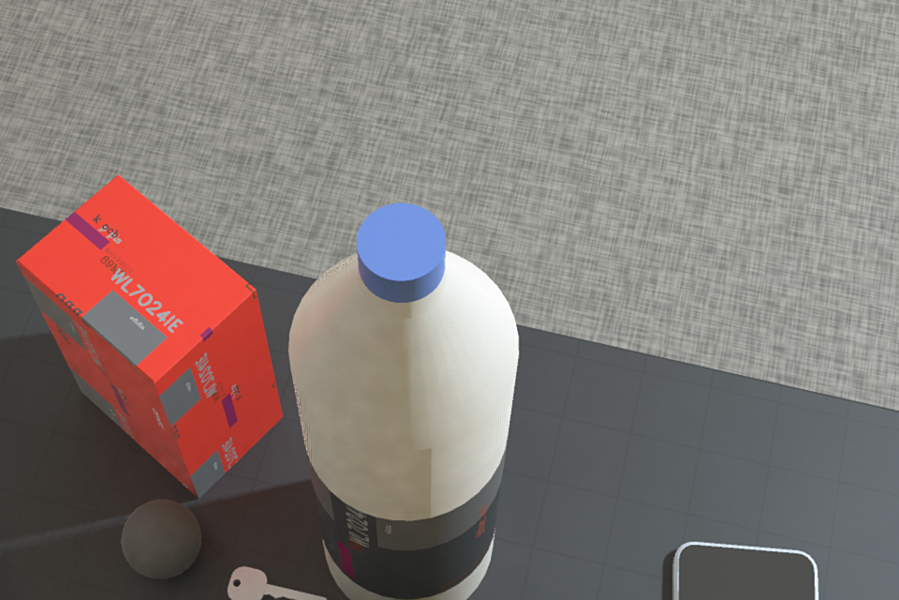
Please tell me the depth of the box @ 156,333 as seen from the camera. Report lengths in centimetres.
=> 65.9
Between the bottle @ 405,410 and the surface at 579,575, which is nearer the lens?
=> bottle @ 405,410
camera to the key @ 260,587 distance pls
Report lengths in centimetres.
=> 75.5
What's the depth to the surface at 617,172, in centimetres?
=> 198.6
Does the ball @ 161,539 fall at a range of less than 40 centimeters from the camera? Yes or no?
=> No.
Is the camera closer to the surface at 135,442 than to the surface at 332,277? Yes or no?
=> No.
